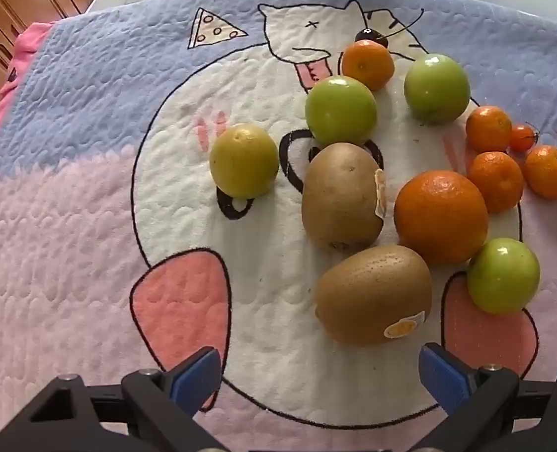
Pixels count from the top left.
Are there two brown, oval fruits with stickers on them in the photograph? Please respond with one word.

Yes

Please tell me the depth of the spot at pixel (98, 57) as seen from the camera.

307 mm.

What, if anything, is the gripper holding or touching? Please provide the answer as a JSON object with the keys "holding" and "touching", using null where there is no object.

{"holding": null, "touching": null}

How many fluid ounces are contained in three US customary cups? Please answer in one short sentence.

Three US customary cups contain 24 US fluid ounces.

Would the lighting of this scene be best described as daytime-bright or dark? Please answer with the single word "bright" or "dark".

Bright

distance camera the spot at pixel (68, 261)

244 mm.

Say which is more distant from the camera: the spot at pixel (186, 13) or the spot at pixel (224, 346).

The spot at pixel (186, 13).

